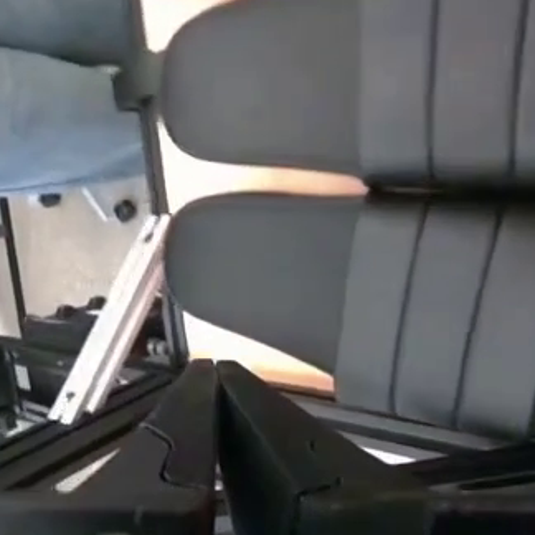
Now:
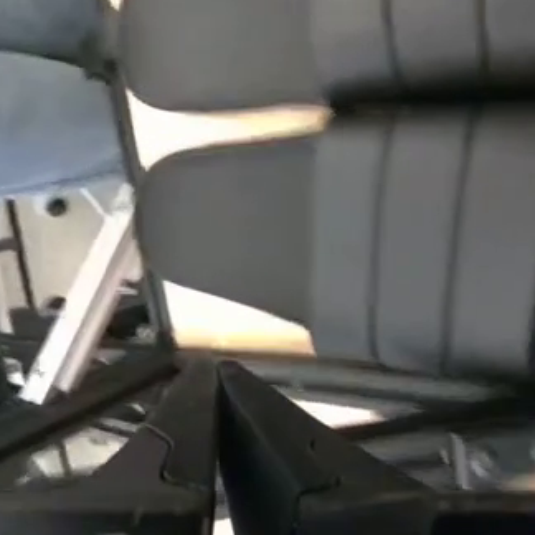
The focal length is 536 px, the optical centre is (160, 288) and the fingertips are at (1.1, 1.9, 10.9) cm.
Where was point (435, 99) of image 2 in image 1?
[466, 196]
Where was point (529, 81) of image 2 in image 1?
out of view
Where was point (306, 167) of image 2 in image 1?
[338, 228]
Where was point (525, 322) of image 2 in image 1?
[532, 391]
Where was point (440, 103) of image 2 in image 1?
[471, 199]
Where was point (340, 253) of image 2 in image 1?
[371, 318]
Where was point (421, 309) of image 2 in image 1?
[440, 372]
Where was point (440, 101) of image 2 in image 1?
[471, 198]
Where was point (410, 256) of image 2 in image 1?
[433, 326]
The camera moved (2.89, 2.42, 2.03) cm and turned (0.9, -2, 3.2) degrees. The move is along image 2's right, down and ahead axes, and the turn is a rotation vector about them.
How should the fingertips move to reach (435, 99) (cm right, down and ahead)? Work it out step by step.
Same point in image 1: (466, 196)
Lens distortion: small
Corrected for the turn = (466, 196) rotated by (-0.9, 2, -3.2) degrees = (485, 185)
Parallax in y = 185 - 99 = 86 px
Pixels from centre = 185 - 288 = -103 px
Depth = (focal length × move down - pixels from centre × move ahead) / parallax = (536 × 2.42 - (-103) × 2.03) / 86 = (1297.12 - (-209.09)) / 86 = 1506.21 / 86 = 17.5 cm
Right of the camera = (x - centre x) × depth / focal length = (435 - 160) × 17.5 / 536 = 9.0 cm
Down from the camera = (y - centre y) × depth / focal length = (99 - 288) × 17.5 / 536 = -6.2 cm
Offset = (right, down, depth) - fingertips = (9.0, -6.2, 17.5) - (1.1, 1.9, 10.9) = (7.9, -8.1, 6.6) cm
Would the fingertips close on that exact spot? no
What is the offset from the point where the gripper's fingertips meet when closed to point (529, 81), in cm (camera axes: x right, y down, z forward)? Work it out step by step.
Same point in image 1: out of view, so can't triangulate
Depth ≈ 16.7 cm
Right of the camera ≈ 11.7 cm
Down from the camera ≈ -6.5 cm
Offset = (right, down, depth) - fingertips = (11.7, -6.5, 16.7) - (1.1, 1.9, 10.9) = (10.6, -8.4, 5.8) cm
Would the fingertips close on that exact spot? no
